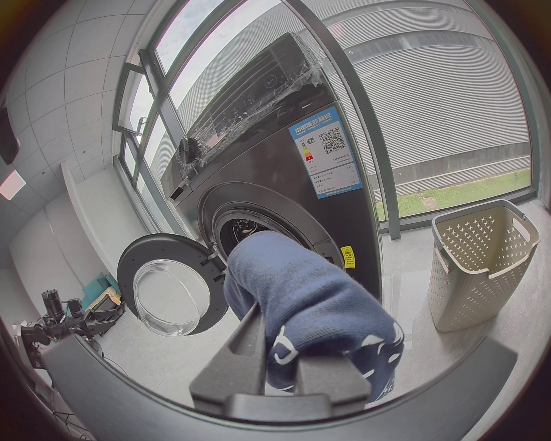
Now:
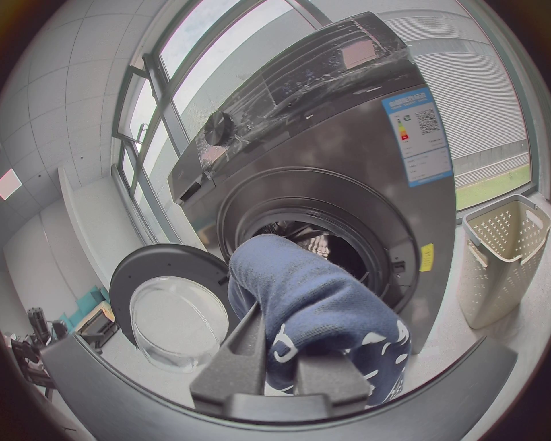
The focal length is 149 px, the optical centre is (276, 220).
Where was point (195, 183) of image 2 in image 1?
[179, 188]
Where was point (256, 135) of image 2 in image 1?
[210, 157]
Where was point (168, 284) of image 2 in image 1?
[163, 266]
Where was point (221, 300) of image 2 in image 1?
[205, 279]
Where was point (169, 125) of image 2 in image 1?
[166, 119]
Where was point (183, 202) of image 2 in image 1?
[173, 200]
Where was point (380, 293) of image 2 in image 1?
hidden
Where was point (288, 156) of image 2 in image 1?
[232, 174]
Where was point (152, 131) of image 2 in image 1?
[151, 124]
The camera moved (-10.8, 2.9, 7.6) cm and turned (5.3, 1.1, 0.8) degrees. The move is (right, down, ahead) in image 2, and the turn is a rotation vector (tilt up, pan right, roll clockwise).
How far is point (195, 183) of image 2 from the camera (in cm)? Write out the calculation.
In image 1: (179, 188)
Lens distortion: too large to triangulate
Depth by eye ~ 31.2 cm
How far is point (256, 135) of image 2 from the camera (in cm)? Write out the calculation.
In image 1: (210, 157)
Lens distortion: too large to triangulate
Depth by eye ~ 20.1 cm
